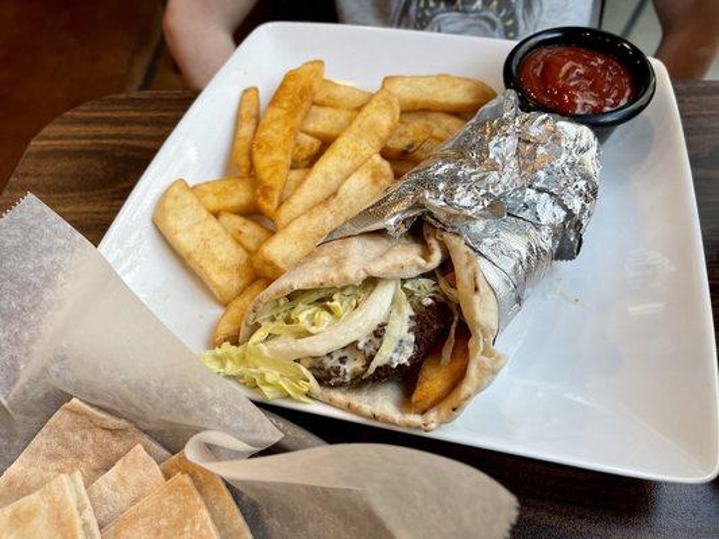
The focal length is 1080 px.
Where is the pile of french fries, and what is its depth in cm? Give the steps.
Pixel: (304, 174)
Opposite edges: (185, 260), (463, 77)
Size in the image = √((463 - 185)² + (260 - 77)²) = 333 px
Actual size ≈ 17.5 cm
Distance = focal length × actual size / size in the image = 1080 × 17.5 / 333 = 56.8 cm
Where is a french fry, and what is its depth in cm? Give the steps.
Pixel: (282, 132)
Opposite edges: (259, 209), (305, 64)
Size in the image = √((305 - 259)² + (209 - 64)²) = 152 px
Actual size ≈ 8.1 cm
Distance = focal length × actual size / size in the image = 1080 × 8.1 / 152 = 57.6 cm
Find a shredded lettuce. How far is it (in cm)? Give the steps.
Pixel: (286, 333)
Opposite edges: (236, 379), (371, 280)
Size in the image = √((371 - 236)² + (379 - 280)²) = 167 px
Actual size ≈ 7.6 cm
Distance = focal length × actual size / size in the image = 1080 × 7.6 / 167 = 49.1 cm
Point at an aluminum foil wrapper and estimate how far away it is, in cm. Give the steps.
Pixel: (501, 196)
Opposite edges: (328, 236), (598, 171)
Size in the image = √((598 - 328)² + (236 - 171)²) = 278 px
Actual size ≈ 12.9 cm
Distance = focal length × actual size / size in the image = 1080 × 12.9 / 278 = 50.1 cm
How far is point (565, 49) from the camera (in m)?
0.587
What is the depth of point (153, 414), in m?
0.465
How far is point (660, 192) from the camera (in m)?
0.565
